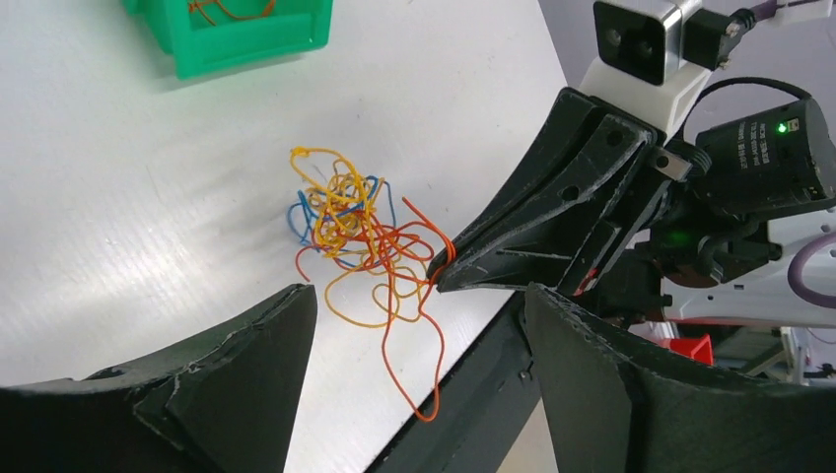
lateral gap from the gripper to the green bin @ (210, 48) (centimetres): 13.1 to the left
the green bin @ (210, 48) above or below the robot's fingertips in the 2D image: above
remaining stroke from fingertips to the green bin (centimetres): 17.5
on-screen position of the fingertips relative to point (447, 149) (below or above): below
